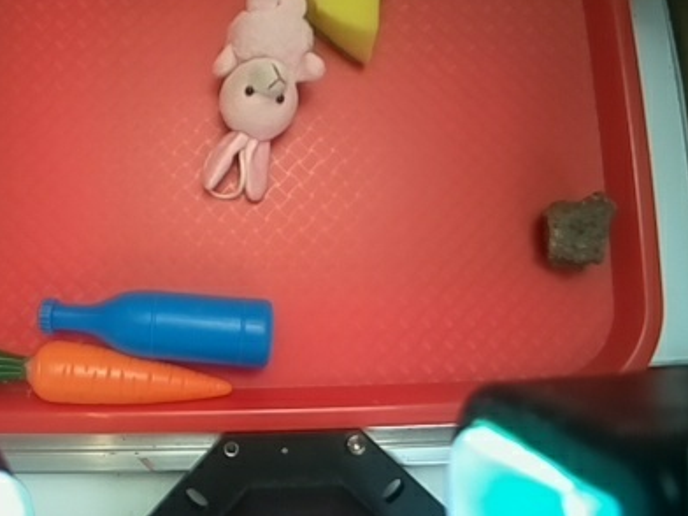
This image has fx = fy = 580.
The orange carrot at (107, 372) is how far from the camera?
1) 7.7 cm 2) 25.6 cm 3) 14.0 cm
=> 2)
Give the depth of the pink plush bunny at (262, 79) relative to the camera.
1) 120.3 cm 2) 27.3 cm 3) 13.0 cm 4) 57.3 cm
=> 2)
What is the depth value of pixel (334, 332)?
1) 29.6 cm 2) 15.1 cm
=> 1)
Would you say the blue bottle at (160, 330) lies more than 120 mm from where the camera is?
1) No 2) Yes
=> 2)
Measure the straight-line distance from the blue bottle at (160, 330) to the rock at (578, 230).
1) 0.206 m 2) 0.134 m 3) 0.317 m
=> 1)
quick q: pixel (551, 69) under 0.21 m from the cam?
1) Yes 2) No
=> 2)
